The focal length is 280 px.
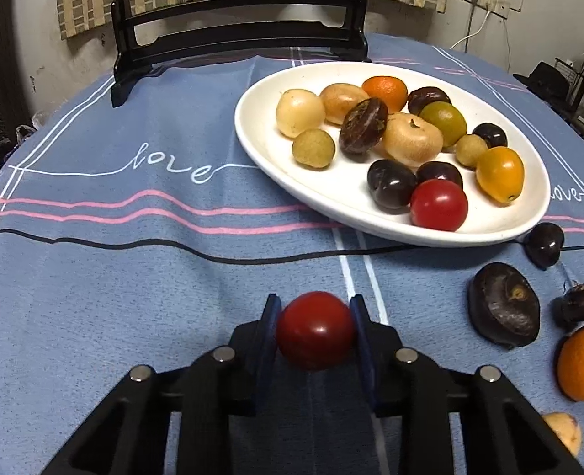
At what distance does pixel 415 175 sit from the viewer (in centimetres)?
15.2

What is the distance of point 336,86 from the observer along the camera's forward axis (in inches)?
8.10

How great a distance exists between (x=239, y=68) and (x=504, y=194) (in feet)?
1.10

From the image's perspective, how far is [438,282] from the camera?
0.14m

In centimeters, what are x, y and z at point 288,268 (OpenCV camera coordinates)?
(-0.2, 1.6, 14.1)

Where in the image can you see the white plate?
[264, 155]

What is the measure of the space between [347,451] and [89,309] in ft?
0.46

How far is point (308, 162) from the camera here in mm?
177

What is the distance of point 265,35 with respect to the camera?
325mm

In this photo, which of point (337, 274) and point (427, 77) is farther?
point (427, 77)

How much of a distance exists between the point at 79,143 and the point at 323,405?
12.11 inches

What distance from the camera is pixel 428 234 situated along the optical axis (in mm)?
112

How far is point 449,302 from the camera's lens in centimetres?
12.9

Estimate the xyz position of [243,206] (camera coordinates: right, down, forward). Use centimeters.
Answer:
(-2.9, -1.8, 16.6)

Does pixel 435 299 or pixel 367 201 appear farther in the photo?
pixel 367 201

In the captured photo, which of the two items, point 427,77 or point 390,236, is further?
point 427,77

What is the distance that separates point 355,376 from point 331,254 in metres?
0.06

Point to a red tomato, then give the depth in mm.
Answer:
(315,337), 96 mm

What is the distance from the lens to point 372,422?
95 mm
